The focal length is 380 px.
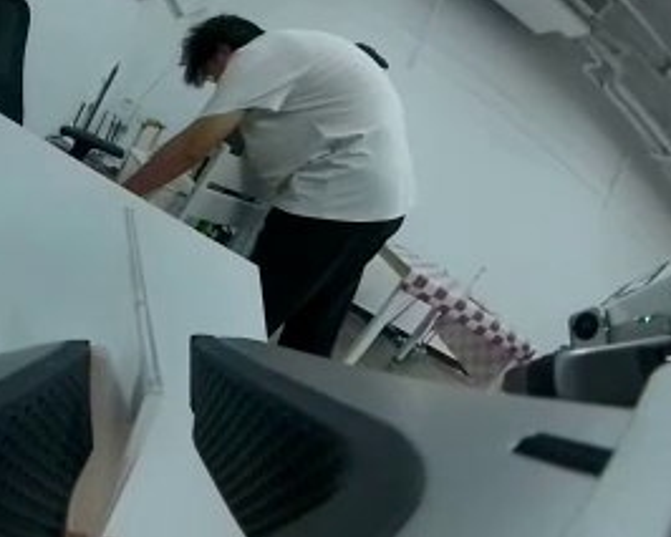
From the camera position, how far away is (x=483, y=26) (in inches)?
108.78

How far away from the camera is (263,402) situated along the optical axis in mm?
84

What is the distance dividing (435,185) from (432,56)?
3.102 feet

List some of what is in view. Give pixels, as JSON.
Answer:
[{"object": "card", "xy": [142, 313]}, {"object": "holder", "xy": [89, 525]}]

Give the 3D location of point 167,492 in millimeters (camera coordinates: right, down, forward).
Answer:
(-76, 126, 190)

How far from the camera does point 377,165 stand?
1006mm

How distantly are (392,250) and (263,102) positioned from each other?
1.363 metres

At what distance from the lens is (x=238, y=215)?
118.3 centimetres

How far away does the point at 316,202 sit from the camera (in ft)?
3.312

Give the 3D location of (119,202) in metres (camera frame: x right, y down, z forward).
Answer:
(-0.289, -0.082, 0.463)

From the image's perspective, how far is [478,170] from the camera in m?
3.156

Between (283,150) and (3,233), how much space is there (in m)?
0.792

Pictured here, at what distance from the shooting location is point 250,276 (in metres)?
0.553

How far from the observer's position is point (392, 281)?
3319 mm

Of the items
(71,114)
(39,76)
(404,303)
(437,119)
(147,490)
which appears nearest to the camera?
(147,490)

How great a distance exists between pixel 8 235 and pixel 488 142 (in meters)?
3.350

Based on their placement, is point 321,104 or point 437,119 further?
point 437,119

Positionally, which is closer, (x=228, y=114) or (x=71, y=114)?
(x=228, y=114)
